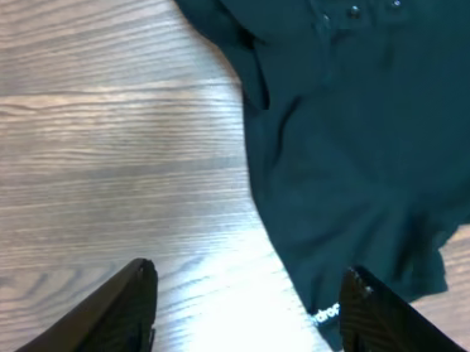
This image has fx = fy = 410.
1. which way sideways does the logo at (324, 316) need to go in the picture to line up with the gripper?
Left.
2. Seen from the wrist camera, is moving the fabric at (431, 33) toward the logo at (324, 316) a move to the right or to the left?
Left.
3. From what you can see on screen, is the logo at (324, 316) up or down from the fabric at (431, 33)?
Down.
